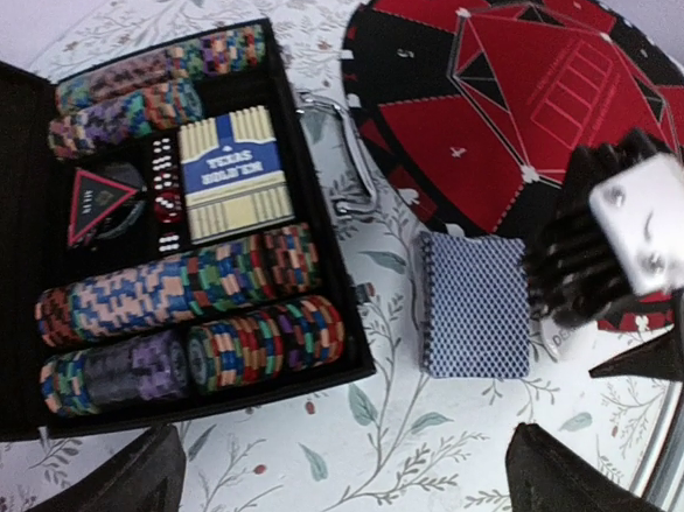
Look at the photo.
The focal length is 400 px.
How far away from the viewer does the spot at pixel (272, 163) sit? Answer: Around 0.250 m.
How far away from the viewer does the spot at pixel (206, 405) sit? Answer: Around 0.202 m.
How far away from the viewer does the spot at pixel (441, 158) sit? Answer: Around 0.287 m.
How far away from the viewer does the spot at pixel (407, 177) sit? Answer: Around 0.280 m.
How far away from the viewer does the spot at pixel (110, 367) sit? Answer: Around 0.186 m.
